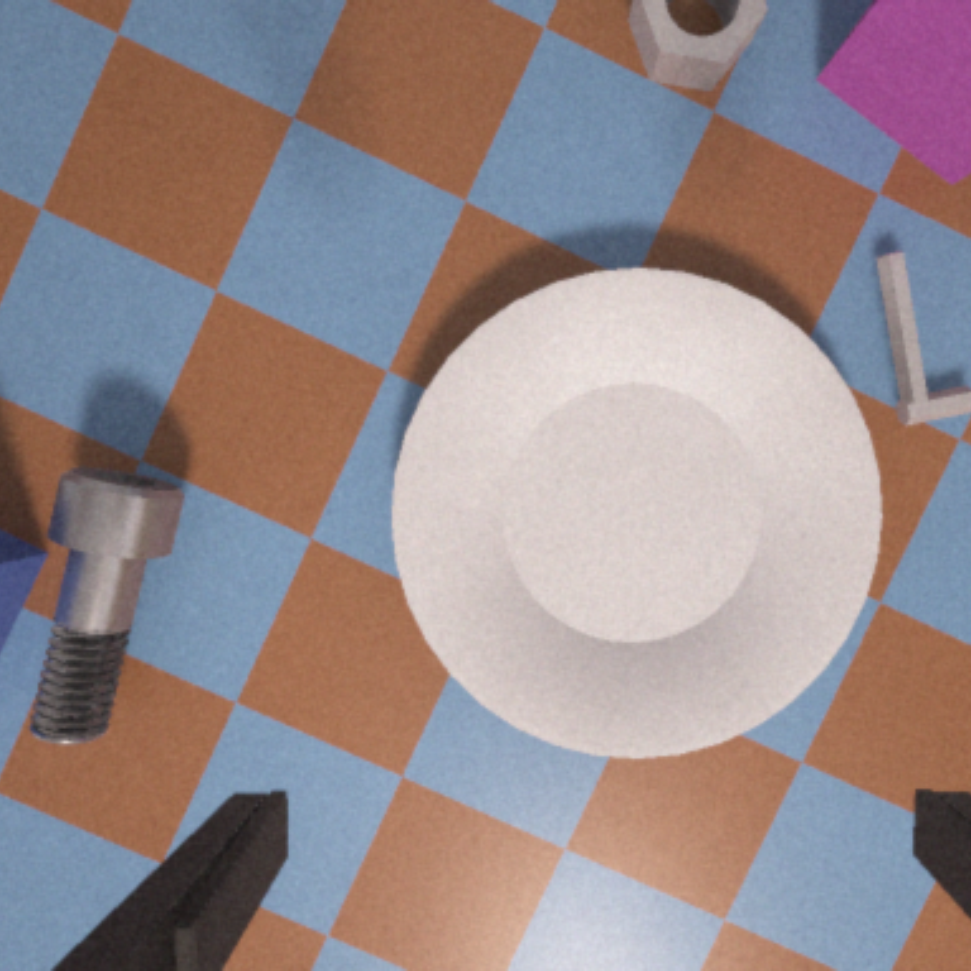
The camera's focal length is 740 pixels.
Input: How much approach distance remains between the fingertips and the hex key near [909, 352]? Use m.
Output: 0.12 m more.
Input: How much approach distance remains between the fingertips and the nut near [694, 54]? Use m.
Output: 0.11 m more.
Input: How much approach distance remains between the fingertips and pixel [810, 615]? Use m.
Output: 0.11 m more.
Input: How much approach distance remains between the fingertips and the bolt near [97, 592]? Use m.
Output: 0.10 m more.
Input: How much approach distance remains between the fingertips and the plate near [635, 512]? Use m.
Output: 0.12 m more.
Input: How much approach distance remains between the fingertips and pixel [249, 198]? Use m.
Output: 0.12 m more.
